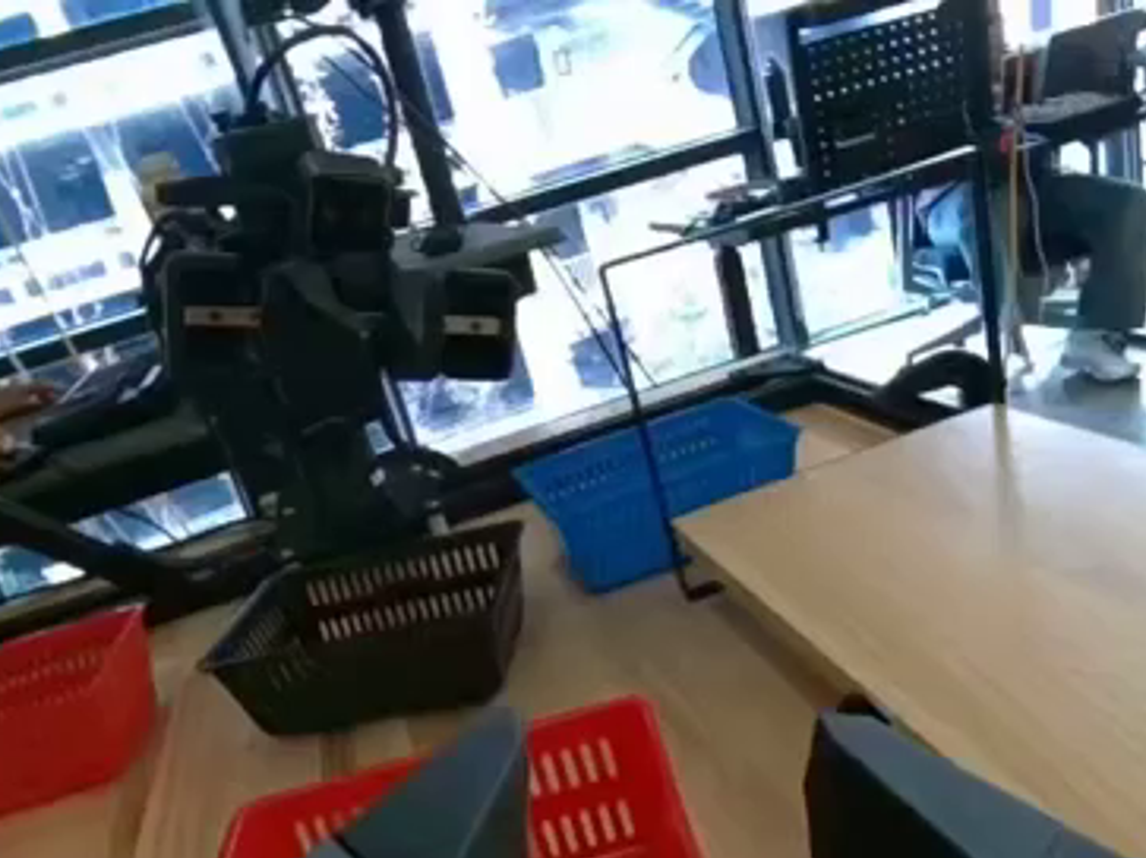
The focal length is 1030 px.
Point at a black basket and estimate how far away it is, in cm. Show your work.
Pixel: (374, 635)
Edge pixels: (207, 669), (523, 606)
Apparent span = √((523 - 207)² + (669 - 606)²) = 322 px
True span ≈ 15.8 cm
Depth = focal length · true span / apparent span = 1030 · 15.8 / 322 = 50.5 cm
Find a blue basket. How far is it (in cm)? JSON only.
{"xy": [724, 443], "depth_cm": 61.7}
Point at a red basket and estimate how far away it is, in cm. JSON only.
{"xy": [1, 727], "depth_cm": 51.1}
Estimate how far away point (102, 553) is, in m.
0.724
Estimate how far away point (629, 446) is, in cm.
62.2
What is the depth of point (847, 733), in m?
0.097
